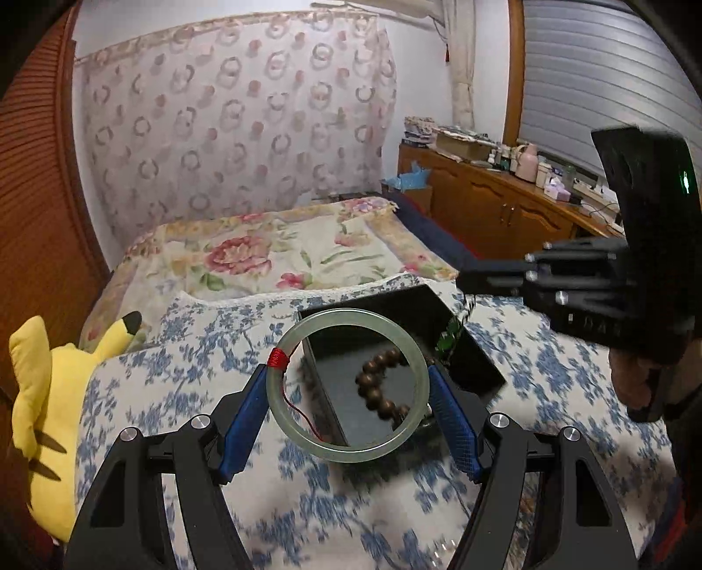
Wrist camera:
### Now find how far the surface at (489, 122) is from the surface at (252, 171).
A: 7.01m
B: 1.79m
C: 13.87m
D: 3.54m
B

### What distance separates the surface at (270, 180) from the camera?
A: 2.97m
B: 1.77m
B

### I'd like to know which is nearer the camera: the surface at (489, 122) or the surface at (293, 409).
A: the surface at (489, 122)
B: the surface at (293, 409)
B

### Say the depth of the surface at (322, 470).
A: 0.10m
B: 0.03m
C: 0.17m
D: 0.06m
C

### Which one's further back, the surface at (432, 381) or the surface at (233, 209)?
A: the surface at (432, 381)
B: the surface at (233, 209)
B

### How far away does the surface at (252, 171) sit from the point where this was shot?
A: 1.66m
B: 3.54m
A

